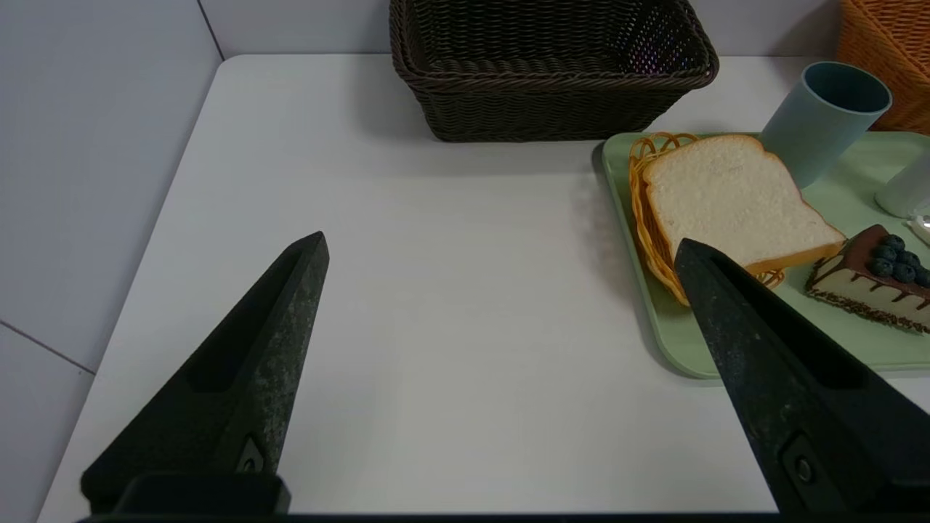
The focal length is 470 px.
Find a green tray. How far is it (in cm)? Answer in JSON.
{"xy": [892, 349], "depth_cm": 37.0}
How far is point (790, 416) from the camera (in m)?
0.08
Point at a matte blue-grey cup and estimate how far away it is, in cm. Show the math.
Location: (818, 128)
Endpoints: (793, 88), (850, 144)
Size in the image = √((850 − 793)² + (144 − 88)²) = 80 px
True size ≈ 6.7 cm
Depth = focal length × true size ÷ size in the image = 470 × 6.7 ÷ 80 = 39.4 cm
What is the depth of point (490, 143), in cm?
49.3
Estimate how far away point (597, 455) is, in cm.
32.0
